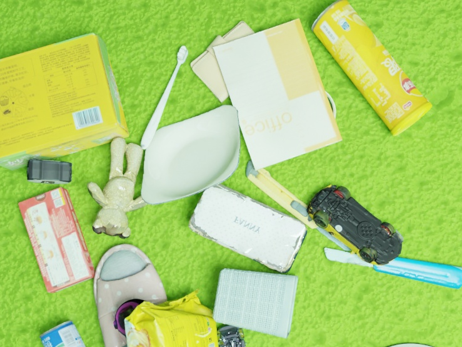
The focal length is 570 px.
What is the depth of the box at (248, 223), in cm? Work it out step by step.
Endpoints: (197, 203), (298, 250)
Physical size ≈ 16.9 cm
Apparent size = √((298 − 197)² + (250 − 203)²) = 111 px
Distance = focal length × physical size ÷ apparent size = 570 × 16.9 ÷ 111 = 86.8 cm
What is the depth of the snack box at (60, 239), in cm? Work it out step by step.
Endpoints: (41, 193), (72, 285)
Physical size ≈ 15.3 cm
Apparent size = √((72 − 41)² + (285 − 193)²) = 97 px
Distance = focal length × physical size ÷ apparent size = 570 × 15.3 ÷ 97 = 89.9 cm
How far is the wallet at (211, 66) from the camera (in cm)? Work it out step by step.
Endpoints: (202, 82), (253, 31)
Physical size ≈ 11.5 cm
Apparent size = √((253 − 202)² + (82 − 31)²) = 72 px
Distance = focal length × physical size ÷ apparent size = 570 × 11.5 ÷ 72 = 91.0 cm
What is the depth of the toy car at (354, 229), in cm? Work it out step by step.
Endpoints: (315, 193), (395, 258)
Physical size ≈ 15.5 cm
Apparent size = √((395 − 315)² + (258 − 193)²) = 103 px
Distance = focal length × physical size ÷ apparent size = 570 × 15.5 ÷ 103 = 85.8 cm
